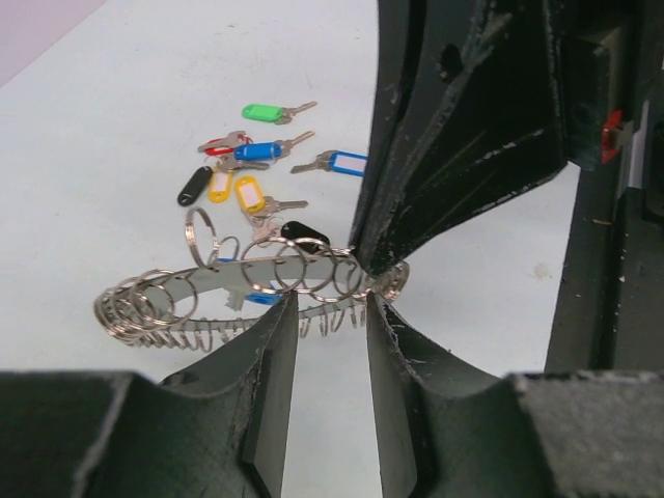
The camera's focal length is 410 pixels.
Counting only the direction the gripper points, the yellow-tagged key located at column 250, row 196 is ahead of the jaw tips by 20.8 centimetres.
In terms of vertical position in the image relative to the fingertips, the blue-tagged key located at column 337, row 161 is further up.
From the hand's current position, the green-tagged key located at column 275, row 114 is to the left.
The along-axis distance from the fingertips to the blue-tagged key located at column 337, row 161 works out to 24.4 centimetres.
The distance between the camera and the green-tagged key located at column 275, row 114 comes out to 44.5 centimetres.
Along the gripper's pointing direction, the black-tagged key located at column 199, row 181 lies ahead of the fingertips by 22.9 centimetres.
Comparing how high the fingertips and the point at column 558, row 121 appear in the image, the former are lower.
